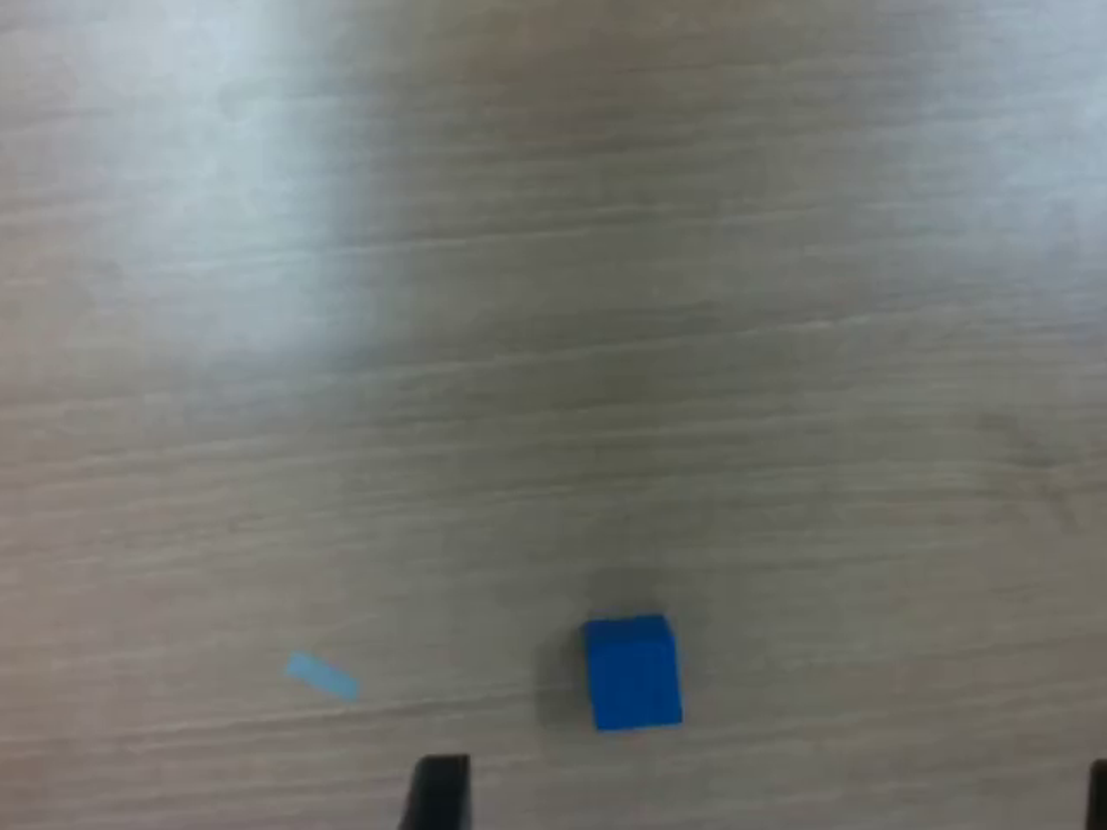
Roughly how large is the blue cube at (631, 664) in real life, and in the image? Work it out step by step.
True size ≈ 3.1 cm
Edge pixels: (627, 620), (638, 726)
Size in pixels = √((638 − 627)² + (726 − 620)²) = 107 px
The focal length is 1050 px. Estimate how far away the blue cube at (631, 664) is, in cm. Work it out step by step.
Depth = focal length × true size ÷ size in pixels = 1050 × 3.1 ÷ 107 = 30.4 cm
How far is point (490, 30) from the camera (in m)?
0.31
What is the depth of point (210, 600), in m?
0.32
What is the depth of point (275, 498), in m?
0.32
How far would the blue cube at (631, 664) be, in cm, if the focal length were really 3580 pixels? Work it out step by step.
Depth = focal length × true size ÷ size in pixels = 3580 × 3.1 ÷ 107 = 103.7 cm
